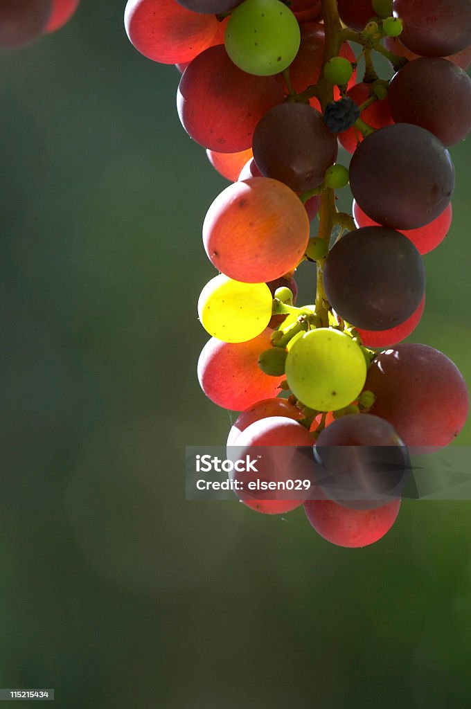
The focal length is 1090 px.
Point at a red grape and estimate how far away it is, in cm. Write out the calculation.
Location: (224, 100)
Edges: (188, 65), (252, 135)
Apparent span = √((252 - 188)² + (135 - 65)²) = 95 px
Real span ≈ 1.6 cm
Distance = focal length · real span / apparent span = 1090 · 1.6 / 95 = 18.4 cm
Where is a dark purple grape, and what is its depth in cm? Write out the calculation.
Location: (375, 277)
Edges: (361, 228), (387, 328)
Apparent span = √((387 - 361)² + (328 - 228)²) = 103 px
Real span ≈ 1.6 cm
Distance = focal length · real span / apparent span = 1090 · 1.6 / 103 = 16.9 cm
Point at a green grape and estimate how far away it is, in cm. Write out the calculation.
Location: (325, 370)
Edges: (312, 329), (340, 408)
Apparent span = √((340 - 312)² + (408 - 329)²) = 84 px
Real span ≈ 1.3 cm
Distance = focal length · real span / apparent span = 1090 · 1.3 / 84 = 16.9 cm
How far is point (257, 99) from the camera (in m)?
0.181
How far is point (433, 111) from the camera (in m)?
0.174
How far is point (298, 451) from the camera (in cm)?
17.4
